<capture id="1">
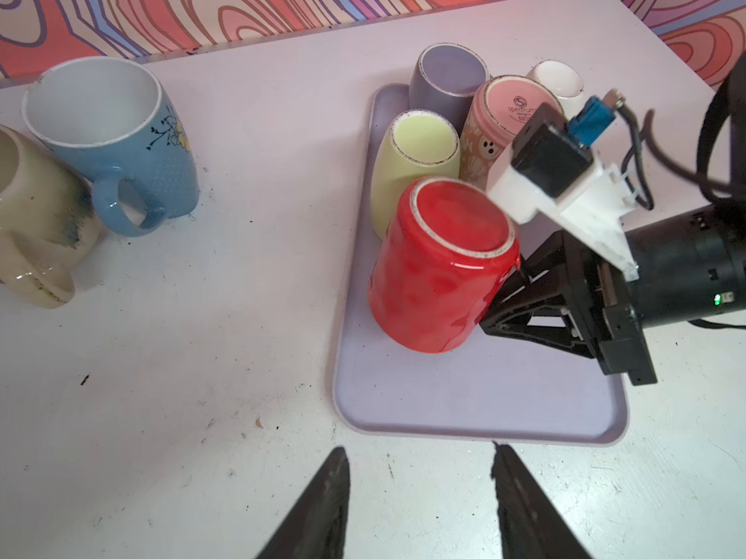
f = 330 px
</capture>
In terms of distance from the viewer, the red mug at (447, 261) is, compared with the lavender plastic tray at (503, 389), closer.
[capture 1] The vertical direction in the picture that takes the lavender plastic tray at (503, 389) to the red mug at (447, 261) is up.
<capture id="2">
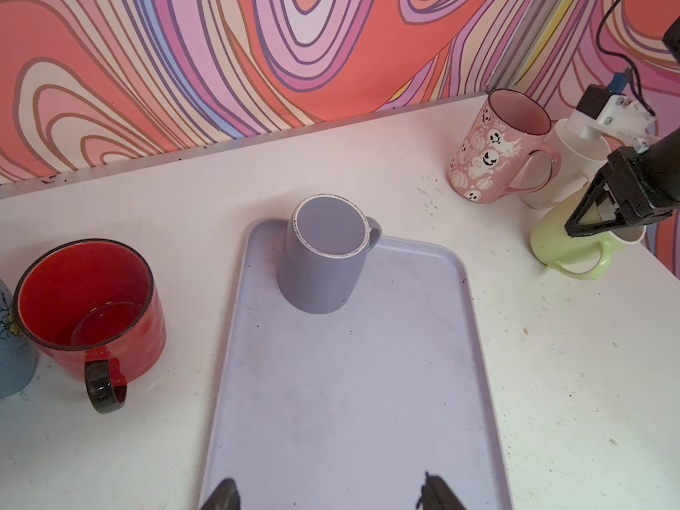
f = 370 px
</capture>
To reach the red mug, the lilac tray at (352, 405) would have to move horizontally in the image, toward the left.
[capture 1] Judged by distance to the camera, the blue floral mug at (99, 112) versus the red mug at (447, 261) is farther.
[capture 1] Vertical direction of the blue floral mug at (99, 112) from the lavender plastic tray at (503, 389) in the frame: up
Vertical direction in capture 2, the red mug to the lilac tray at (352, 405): down.
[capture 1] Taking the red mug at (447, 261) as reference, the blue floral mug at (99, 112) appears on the left side in the photo.
